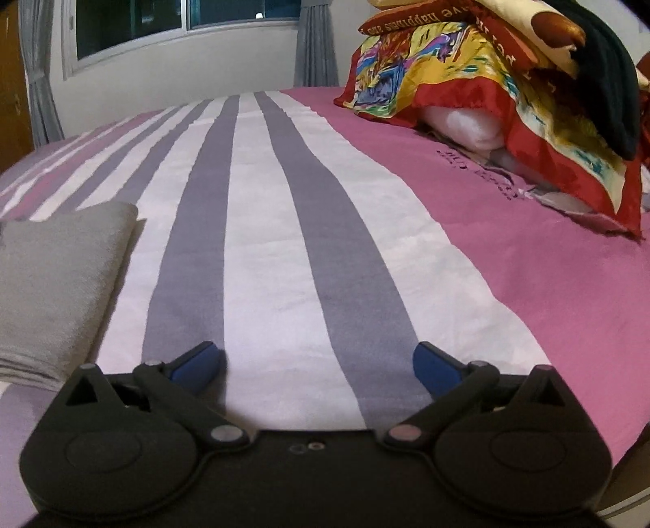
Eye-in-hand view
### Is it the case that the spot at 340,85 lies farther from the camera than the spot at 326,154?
yes

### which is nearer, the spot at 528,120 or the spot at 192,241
the spot at 192,241

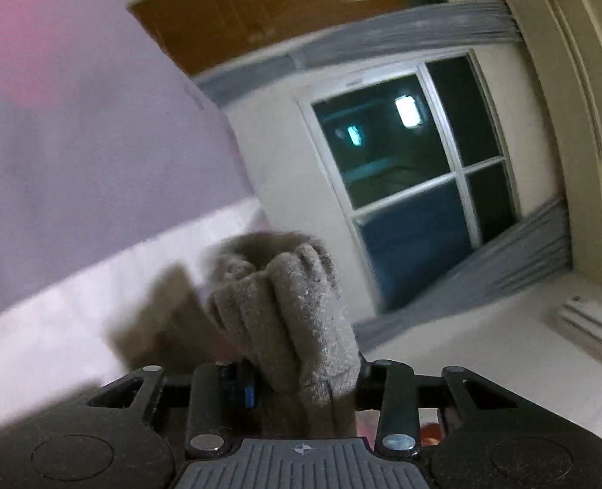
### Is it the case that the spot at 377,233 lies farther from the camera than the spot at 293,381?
yes

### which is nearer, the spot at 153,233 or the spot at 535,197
the spot at 153,233

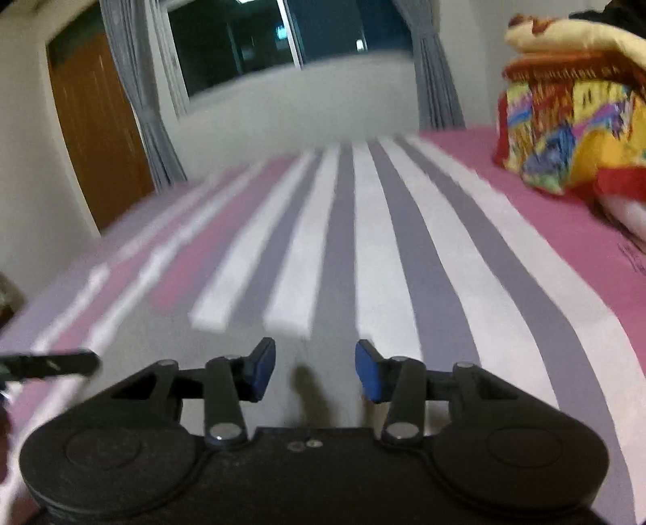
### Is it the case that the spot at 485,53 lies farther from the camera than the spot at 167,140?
no

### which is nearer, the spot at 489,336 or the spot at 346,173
the spot at 489,336

